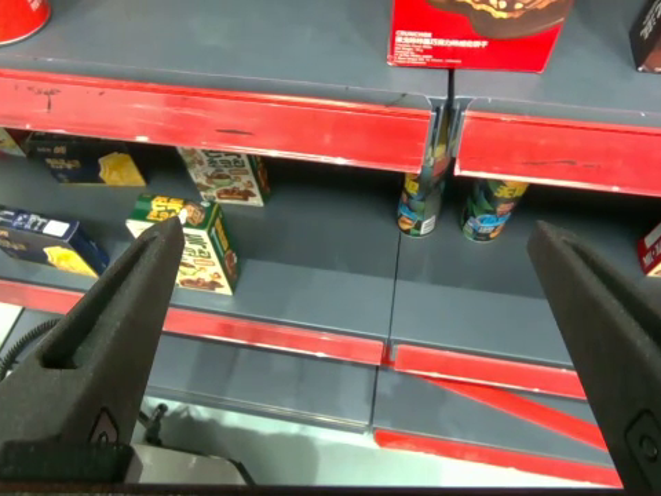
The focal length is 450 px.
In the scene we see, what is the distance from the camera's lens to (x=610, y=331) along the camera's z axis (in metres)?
0.092

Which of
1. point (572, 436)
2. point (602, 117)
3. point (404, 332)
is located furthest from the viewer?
point (572, 436)

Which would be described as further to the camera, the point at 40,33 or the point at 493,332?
the point at 493,332

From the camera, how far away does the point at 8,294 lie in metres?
0.726

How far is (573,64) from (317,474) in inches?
41.05

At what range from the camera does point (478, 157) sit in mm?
289

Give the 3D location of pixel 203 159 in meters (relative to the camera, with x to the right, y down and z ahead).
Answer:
(-0.186, -0.130, 0.658)

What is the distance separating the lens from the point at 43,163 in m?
0.830

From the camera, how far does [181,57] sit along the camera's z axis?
1.004 ft

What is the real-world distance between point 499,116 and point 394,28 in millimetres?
83

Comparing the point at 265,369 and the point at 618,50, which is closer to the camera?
the point at 618,50

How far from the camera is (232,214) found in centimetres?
75.8

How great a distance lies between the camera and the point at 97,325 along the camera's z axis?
8.7 cm

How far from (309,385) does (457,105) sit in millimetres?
865

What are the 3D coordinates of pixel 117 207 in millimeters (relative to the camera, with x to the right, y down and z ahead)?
(-365, -70, 771)

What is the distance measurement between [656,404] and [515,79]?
25.6cm

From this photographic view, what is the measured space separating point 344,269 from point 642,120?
1.542ft

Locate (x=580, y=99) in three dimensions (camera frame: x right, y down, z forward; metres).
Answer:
(0.153, -0.091, 0.278)

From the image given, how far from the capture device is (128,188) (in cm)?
79.3

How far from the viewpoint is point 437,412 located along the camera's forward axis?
0.996 m

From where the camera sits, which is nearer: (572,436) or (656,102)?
(656,102)

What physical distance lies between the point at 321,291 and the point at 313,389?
0.433 m

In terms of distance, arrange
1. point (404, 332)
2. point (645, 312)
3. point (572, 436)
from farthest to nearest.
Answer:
point (572, 436), point (404, 332), point (645, 312)
